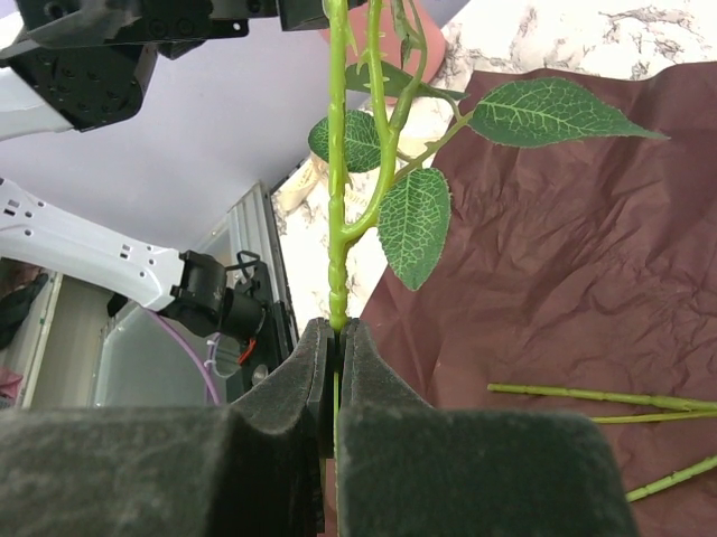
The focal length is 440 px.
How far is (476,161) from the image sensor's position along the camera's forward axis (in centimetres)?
45.8

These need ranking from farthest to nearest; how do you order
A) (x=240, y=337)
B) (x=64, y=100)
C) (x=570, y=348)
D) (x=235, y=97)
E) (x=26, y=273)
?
(x=26, y=273) → (x=235, y=97) → (x=240, y=337) → (x=570, y=348) → (x=64, y=100)

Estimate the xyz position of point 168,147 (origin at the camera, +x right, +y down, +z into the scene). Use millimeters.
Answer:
(-316, -204, 714)

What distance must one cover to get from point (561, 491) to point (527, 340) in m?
0.361

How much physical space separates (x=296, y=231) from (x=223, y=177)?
214mm

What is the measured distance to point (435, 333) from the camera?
42.4cm

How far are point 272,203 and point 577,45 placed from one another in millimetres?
493

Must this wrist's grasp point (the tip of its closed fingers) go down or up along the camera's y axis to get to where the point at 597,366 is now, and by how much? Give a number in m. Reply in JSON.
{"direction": "down", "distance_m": 0.051}

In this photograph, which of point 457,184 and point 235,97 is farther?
point 235,97

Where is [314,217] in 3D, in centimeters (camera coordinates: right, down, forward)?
(-7.0, -8.0, 64.6)

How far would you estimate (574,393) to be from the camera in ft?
1.064

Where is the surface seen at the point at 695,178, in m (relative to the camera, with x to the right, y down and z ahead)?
(0.250, -0.070, 0.326)

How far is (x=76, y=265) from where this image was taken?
0.449 m

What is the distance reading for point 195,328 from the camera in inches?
21.64

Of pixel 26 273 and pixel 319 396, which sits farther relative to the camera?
pixel 26 273

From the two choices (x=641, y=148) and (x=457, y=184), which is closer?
(x=641, y=148)

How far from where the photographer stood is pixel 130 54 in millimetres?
252

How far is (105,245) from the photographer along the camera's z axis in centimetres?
46.5

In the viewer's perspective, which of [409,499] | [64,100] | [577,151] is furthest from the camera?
[577,151]

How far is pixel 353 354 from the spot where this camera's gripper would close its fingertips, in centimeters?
4.5

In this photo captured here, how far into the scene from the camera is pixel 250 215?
77.3cm

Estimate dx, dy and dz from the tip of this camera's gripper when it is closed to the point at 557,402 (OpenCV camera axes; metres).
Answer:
(0.154, 0.080, 0.182)

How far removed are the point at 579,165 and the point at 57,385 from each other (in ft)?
7.995

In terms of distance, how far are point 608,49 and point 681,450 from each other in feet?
1.207

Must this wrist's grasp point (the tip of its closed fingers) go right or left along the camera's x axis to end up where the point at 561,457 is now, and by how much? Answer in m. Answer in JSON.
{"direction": "right", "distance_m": 0.020}

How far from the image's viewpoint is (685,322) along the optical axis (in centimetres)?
29.8

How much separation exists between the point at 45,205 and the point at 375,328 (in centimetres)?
35.7
